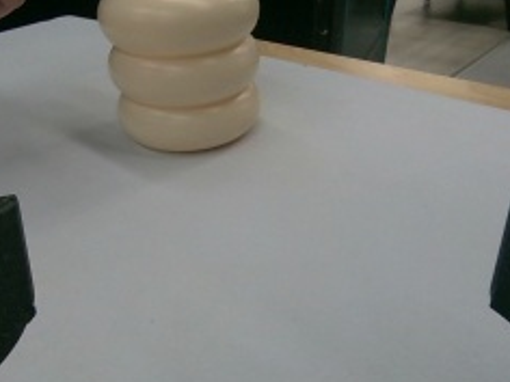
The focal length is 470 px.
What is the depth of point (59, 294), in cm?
21.7
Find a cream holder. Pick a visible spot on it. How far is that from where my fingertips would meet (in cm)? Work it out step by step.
Where the fingertips would meet: pixel (265, 247), depth ≈ 11.2 cm
Cream holder: pixel (178, 59), depth ≈ 28.3 cm
Forward = object depth − fingertip depth = 28.3 − 11.2 = 17.1 cm
Right of the fingertips ≈ -3.9 cm
Down from the fingertips ≈ -10.3 cm
Total distance = √(forward² + right² + down²) = √(17.1² + (-3.9)² + (-10.3)²) = 20.3 cm
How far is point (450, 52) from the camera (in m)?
2.545
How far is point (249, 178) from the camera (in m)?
0.290
